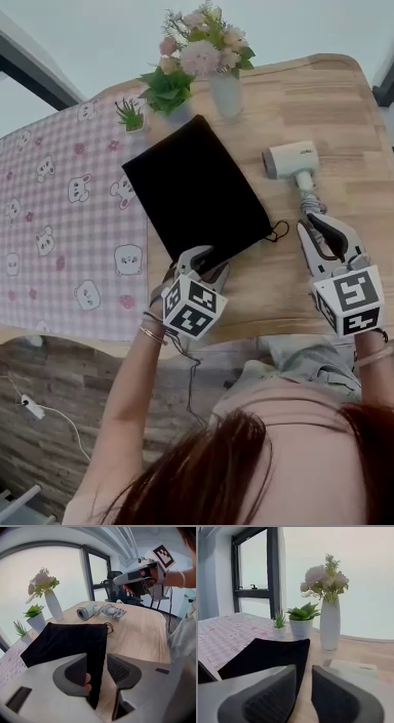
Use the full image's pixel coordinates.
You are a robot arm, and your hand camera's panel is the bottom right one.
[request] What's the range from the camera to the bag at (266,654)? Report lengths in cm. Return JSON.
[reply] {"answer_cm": 44.2}
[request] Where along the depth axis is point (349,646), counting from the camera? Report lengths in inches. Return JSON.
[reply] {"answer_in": 18.7}
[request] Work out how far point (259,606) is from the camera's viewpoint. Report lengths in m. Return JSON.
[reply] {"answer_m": 1.592}
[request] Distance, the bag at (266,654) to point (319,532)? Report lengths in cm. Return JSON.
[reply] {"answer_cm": 105.0}
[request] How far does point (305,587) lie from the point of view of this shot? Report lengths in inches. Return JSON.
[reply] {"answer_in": 17.3}
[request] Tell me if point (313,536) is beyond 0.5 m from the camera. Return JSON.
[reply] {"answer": true}
